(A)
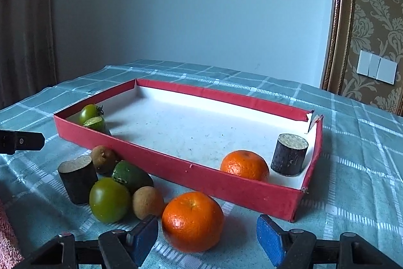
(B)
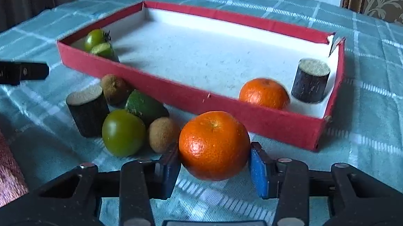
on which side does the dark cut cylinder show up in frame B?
Right
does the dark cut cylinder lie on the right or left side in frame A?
Left
